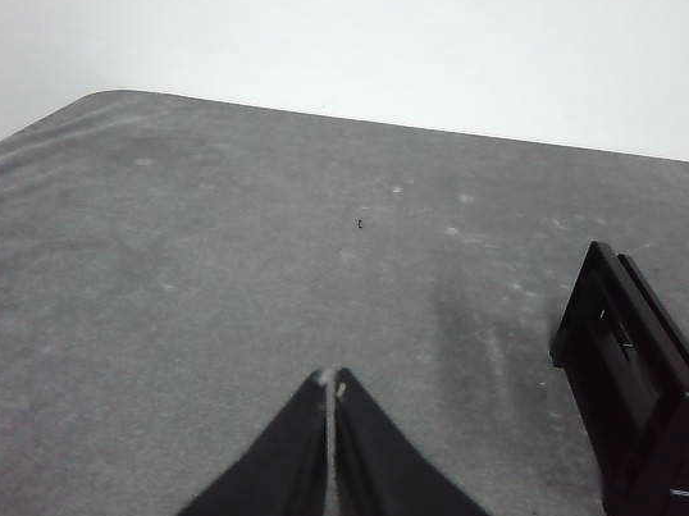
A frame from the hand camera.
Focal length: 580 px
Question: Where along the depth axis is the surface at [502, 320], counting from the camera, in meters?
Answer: 0.380 meters.

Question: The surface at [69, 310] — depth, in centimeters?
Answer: 34.1 centimeters.

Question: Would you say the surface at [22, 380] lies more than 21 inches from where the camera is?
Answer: No.

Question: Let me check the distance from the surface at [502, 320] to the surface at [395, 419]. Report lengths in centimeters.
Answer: 12.1 centimeters.

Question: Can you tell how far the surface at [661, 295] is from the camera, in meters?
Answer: 0.431 meters.

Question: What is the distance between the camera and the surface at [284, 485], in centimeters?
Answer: 8.0 centimeters.

